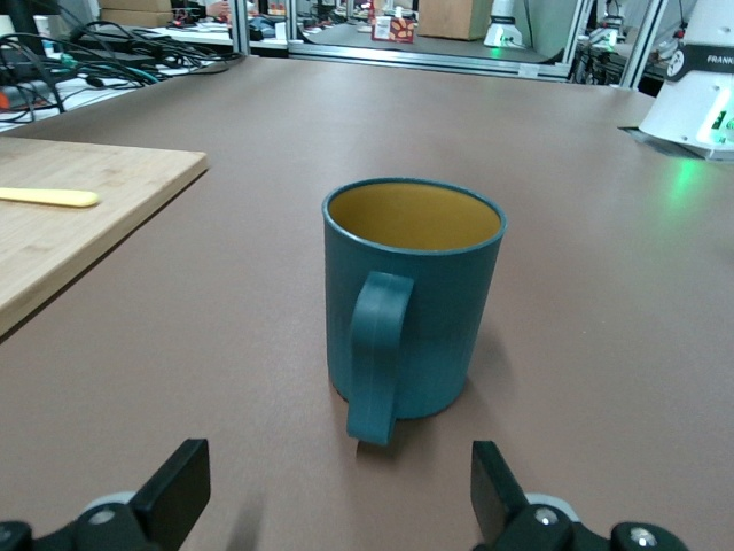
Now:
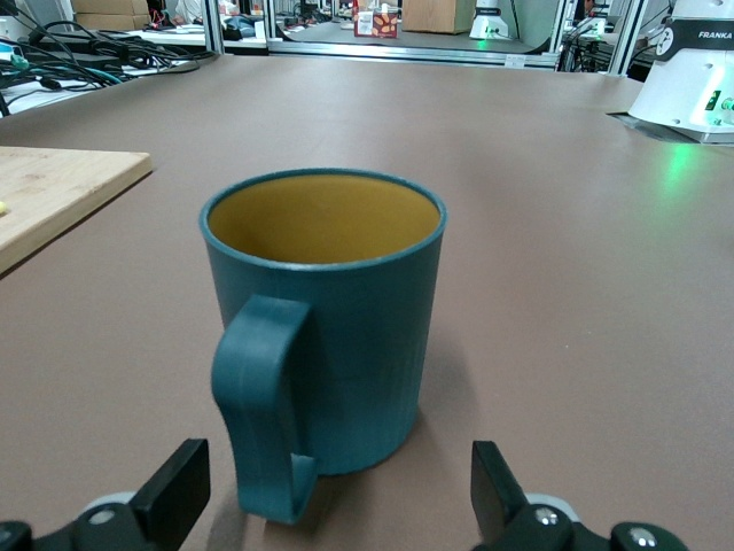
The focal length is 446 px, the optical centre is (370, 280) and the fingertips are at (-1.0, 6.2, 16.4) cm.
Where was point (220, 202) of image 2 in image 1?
[333, 199]
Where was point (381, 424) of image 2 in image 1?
[445, 379]
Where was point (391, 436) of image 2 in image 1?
[450, 391]
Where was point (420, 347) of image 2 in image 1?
[477, 322]
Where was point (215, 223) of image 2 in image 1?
[333, 215]
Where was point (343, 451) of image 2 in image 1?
[414, 399]
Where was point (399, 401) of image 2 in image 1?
[460, 362]
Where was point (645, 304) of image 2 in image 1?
[651, 301]
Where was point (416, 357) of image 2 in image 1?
[474, 329]
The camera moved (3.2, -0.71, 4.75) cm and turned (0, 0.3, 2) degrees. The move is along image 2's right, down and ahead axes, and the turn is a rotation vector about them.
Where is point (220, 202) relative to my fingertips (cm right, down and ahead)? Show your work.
In image 1: (333, 199)
Lens distortion: small
Corrected for the turn = (333, 199) rotated by (0, -0.3, -2) degrees = (328, 200)
Shift in x = 328 - 220 = 108 px
Pixels from centre = 328 - 370 = -42 px
Depth = (focal length * move right - pixels from centre * move ahead) / shift = (446 * 3.2 - (-42) * 4.75) / 108 = (1427.2 - (-199.5)) / 108 = 1626.7 / 108 = 15.1 cm
Right of the camera = (x - centre x) * depth / focal length = (220 - 370) * 15.1 / 446 = -5.1 cm
Down from the camera = (y - centre y) * depth / focal length = (202 - 280) * 15.1 / 446 = -2.6 cm
From the fingertips = (right, down, depth) - fingertips = (-5.1, -2.6, 15.1) - (-1.0, 6.2, 16.4) = (-4.1, -8.8, -1.3) cm
If I closed now, would that point be between the fingertips? no
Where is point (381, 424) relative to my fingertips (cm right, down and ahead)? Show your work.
In image 1: (445, 379)
Lens distortion: small
Corrected for the turn = (445, 379) rotated by (0, -0.3, -2) degrees = (446, 376)
Shift in x = 446 - 381 = 65 px
Pixels from centre = 446 - 370 = 76 px
Depth = (focal length * move right - pixels from centre * move ahead) / shift = (446 * 3.2 - 76 * 4.75) / 65 = (1427.2 - 361) / 65 = 1066.2 / 65 = 16.4 cm
Right of the camera = (x - centre x) * depth / focal length = (381 - 370) * 16.4 / 446 = 0.4 cm
Down from the camera = (y - centre y) * depth / focal length = (424 - 280) * 16.4 / 446 = 5.3 cm
From the fingertips = (right, down, depth) - fingertips = (0.4, 5.3, 16.4) - (-1.0, 6.2, 16.4) = (1.4, -0.9, 0.0) cm
If I closed now, would that point be between the fingertips? yes
